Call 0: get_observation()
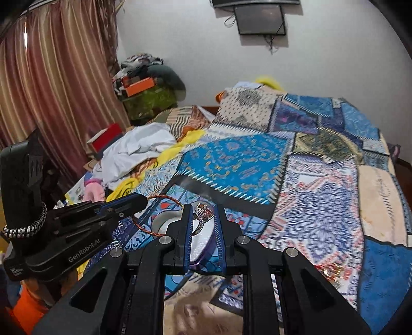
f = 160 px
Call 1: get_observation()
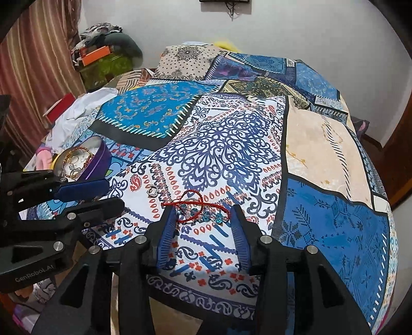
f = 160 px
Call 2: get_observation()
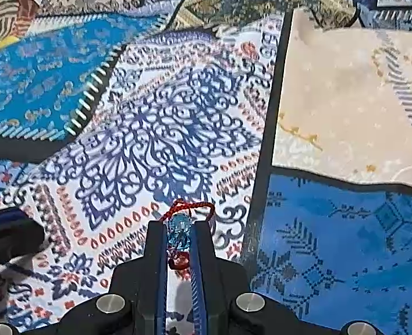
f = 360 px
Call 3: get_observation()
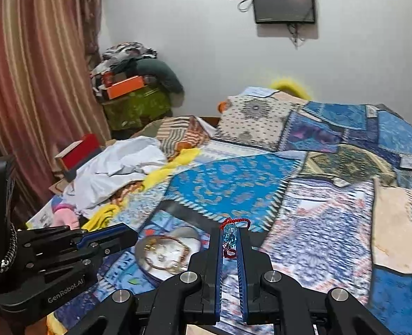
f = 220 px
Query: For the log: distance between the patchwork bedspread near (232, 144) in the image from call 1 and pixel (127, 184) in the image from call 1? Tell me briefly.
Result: Somewhere around 11.2 cm.
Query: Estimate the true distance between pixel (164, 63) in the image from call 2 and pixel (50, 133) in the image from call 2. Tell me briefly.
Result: 11.9 cm
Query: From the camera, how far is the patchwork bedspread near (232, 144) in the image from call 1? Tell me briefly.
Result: Maybe 15.7 cm.
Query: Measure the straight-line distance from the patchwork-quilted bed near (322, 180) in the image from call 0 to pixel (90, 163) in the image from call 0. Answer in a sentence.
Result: My estimate is 141.0 cm.
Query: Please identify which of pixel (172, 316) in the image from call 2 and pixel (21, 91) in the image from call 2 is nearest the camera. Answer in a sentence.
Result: It's pixel (172, 316) in the image from call 2.
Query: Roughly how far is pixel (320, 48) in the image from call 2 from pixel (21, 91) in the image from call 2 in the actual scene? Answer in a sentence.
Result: My estimate is 29.2 cm.
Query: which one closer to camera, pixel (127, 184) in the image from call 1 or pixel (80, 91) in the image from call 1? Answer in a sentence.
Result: The nearer one is pixel (127, 184) in the image from call 1.
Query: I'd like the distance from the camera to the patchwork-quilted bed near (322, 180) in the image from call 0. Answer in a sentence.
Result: It's about 21.8 cm away.
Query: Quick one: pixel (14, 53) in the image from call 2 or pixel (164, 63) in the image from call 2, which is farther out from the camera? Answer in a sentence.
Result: Pixel (14, 53) in the image from call 2, it's more distant.
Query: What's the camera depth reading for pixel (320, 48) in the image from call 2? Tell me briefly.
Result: Roughly 27.7 cm from the viewpoint.
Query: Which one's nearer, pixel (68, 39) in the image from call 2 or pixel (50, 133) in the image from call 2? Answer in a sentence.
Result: It's pixel (50, 133) in the image from call 2.
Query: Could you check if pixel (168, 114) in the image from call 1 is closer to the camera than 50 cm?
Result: yep
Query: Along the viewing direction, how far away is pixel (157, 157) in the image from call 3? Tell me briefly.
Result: About 94.8 cm from the camera.
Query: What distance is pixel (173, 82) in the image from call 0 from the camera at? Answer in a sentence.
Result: Its depth is about 147.6 cm.
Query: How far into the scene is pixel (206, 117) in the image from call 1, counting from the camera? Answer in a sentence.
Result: I'd say 25.4 cm.
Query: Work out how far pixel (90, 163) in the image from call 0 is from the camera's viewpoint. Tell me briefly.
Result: About 107.7 cm from the camera.
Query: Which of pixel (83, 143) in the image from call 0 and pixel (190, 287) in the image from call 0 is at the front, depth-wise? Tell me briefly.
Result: Going with pixel (190, 287) in the image from call 0.
